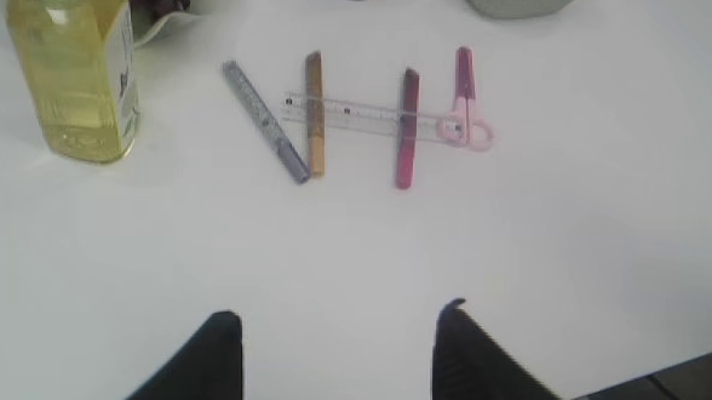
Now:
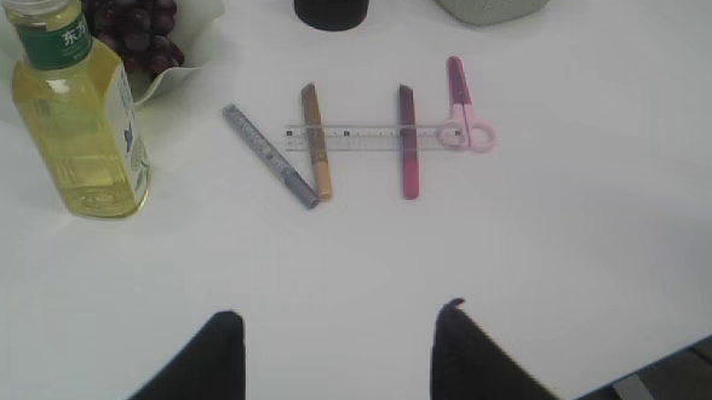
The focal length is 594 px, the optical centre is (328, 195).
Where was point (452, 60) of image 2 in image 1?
[462, 50]
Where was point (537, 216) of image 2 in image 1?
[524, 223]
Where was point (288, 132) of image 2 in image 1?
[288, 100]
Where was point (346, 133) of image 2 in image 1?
[347, 111]
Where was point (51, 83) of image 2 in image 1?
[50, 11]
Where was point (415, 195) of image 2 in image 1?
[408, 185]
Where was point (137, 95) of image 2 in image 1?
[137, 35]
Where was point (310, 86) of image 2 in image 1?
[316, 55]
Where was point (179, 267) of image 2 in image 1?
[158, 223]
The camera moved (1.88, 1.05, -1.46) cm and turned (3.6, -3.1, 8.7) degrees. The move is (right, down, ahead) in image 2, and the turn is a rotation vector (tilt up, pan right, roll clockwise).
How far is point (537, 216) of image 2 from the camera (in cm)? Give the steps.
Same point in image 1: (524, 223)
Lens distortion: small
Corrected for the turn = (524, 223) rotated by (-3.6, 3.1, -8.7) degrees = (566, 228)
Disparity in x = 566 − 537 = 29 px
Pixels from centre = 566 − 328 = 238 px
Depth = (focal length × move right − pixels from centre × move ahead) ÷ disparity = (594 × 1.88 − 238 × (-1.46)) ÷ 29 = (1116.72 − (-347.48)) ÷ 29 = 1464.2 ÷ 29 = 50.5 cm
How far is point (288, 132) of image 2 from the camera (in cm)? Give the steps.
Same point in image 1: (288, 100)
Lens distortion: small
Corrected for the turn = (288, 100) rotated by (-3.6, 3.1, -8.7) degrees = (309, 143)
Disparity in x = 309 − 288 = 21 px
Pixels from centre = 309 − 328 = -19 px
Depth = (focal length × move right − pixels from centre × move ahead) ÷ disparity = (594 × 1.88 − (-19) × (-1.46)) ÷ 21 = (1116.72 − 27.74) ÷ 21 = 1088.98 ÷ 21 = 51.9 cm
